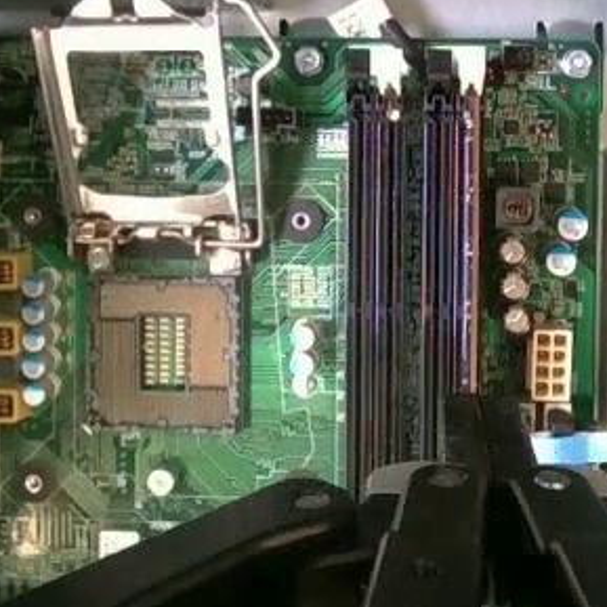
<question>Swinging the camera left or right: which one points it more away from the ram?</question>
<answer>left</answer>
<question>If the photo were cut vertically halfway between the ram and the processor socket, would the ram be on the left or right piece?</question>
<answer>right</answer>
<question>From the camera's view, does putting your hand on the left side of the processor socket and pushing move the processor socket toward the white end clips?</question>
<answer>yes</answer>
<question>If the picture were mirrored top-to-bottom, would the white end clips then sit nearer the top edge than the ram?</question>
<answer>no</answer>
